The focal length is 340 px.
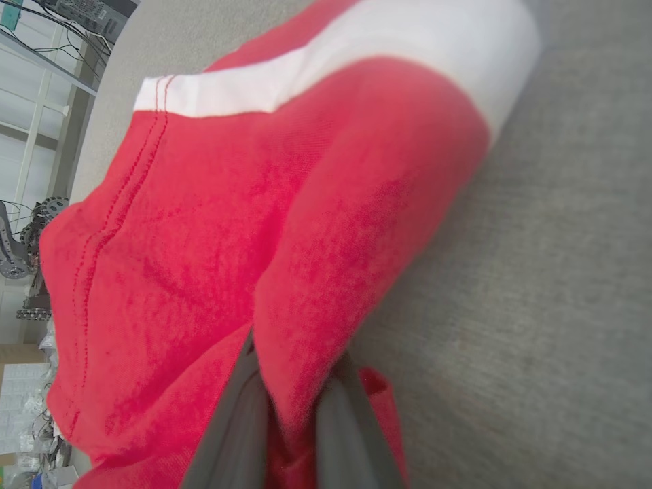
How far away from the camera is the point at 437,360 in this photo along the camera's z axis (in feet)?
0.265

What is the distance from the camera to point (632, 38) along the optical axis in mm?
71

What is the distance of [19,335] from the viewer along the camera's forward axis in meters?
1.453

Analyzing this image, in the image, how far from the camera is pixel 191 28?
0.808ft

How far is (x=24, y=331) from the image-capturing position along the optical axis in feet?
4.815

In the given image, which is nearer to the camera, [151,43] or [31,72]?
[151,43]

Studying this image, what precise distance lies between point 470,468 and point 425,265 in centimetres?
4.6

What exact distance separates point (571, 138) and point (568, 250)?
0.91 inches

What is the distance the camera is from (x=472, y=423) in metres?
0.073

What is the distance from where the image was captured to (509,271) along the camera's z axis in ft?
0.247

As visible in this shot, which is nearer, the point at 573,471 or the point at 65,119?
the point at 573,471

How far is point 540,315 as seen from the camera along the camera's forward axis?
0.070 metres

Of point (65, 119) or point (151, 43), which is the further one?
point (65, 119)

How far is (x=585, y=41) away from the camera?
7.6cm

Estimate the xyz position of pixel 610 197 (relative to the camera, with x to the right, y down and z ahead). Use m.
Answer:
(0.053, -0.009, 0.068)

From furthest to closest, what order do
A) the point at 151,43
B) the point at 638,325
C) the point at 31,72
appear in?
1. the point at 31,72
2. the point at 151,43
3. the point at 638,325

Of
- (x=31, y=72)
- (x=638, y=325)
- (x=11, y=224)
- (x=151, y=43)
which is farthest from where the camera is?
(x=31, y=72)

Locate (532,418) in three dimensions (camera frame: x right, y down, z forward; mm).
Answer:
(41, 34, 67)

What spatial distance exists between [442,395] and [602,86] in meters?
0.072

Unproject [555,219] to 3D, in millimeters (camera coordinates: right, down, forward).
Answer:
(46, -5, 72)

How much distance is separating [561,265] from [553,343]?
0.015 meters

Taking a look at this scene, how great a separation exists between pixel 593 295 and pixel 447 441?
0.043 meters

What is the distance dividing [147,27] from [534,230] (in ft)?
1.392
